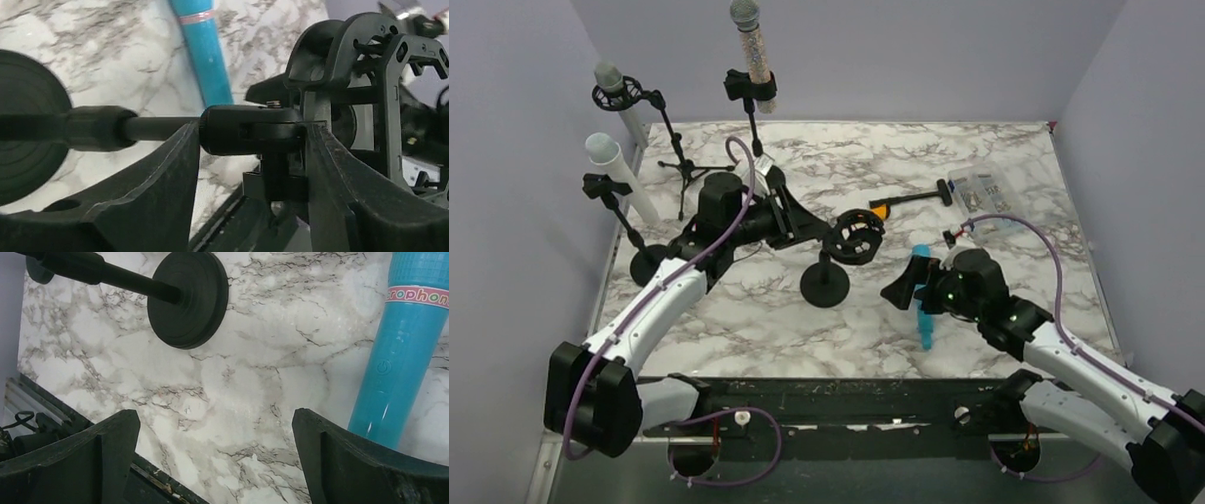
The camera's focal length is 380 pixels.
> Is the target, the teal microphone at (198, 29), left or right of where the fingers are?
left
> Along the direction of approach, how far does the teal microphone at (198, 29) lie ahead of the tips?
roughly 0.227 meters
